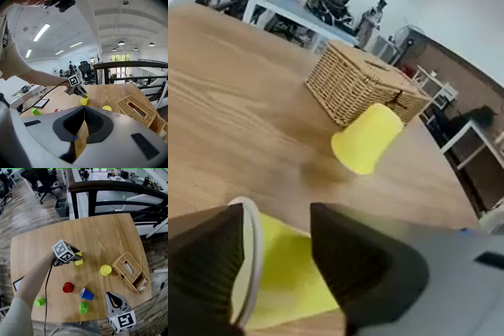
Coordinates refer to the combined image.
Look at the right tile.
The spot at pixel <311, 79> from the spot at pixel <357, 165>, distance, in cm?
18.2 centimeters.
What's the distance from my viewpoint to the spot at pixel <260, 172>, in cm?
18.2 centimeters.
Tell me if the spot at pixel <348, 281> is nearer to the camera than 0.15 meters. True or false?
True.
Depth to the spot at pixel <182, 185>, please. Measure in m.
0.127 meters.
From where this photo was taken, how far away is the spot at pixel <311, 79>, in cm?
33.2 centimeters.
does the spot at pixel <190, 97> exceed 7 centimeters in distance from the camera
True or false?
True.
